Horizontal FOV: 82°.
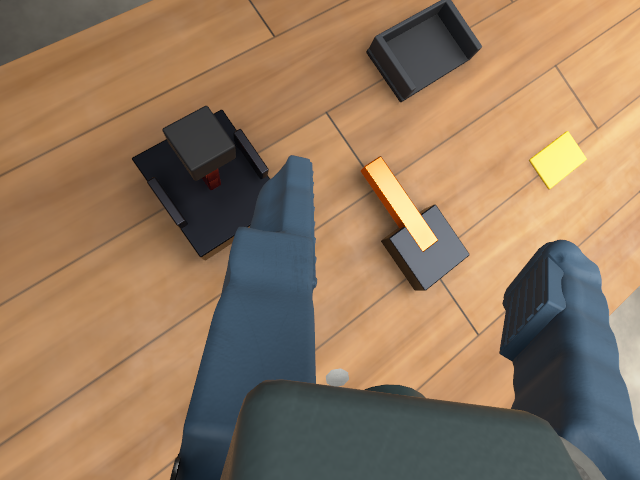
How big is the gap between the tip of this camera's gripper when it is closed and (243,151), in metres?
0.268

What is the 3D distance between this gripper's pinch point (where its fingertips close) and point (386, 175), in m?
0.327

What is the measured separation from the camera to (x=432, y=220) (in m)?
0.464

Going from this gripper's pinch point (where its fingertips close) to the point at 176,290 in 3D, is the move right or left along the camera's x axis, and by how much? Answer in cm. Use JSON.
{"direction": "left", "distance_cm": 15.8}

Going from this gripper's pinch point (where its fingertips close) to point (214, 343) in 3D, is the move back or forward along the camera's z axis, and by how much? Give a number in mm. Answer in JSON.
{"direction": "back", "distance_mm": 85}

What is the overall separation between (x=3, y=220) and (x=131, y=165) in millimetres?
140

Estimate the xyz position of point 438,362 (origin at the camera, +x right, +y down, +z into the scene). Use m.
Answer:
(0.153, 0.158, 0.474)

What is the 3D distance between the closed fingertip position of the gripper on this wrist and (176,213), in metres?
0.252

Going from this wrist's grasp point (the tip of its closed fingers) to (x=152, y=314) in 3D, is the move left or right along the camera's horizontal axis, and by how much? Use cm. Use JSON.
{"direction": "left", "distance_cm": 18.1}

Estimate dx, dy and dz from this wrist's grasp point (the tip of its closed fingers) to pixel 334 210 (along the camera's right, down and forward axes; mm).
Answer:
(25, -20, 321)

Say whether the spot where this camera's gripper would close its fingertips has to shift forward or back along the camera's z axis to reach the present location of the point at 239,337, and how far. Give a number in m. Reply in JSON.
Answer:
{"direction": "back", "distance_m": 0.083}

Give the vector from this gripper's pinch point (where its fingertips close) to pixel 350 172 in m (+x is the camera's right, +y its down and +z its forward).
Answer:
(0.046, -0.070, 0.332)

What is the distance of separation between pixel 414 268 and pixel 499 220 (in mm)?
167

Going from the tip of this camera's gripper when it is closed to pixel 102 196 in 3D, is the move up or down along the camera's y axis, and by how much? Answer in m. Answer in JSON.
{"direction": "up", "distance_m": 0.031}

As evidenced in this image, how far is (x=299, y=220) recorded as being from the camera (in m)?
0.104

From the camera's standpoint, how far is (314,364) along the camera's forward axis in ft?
0.217

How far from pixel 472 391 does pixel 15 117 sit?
63.6cm

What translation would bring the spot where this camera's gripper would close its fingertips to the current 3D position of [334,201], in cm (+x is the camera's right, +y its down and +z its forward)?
(2.5, -3.1, 32.2)

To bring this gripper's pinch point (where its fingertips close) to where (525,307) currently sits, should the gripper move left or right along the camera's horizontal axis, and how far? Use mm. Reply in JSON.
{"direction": "right", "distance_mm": 77}

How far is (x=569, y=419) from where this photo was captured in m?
0.079
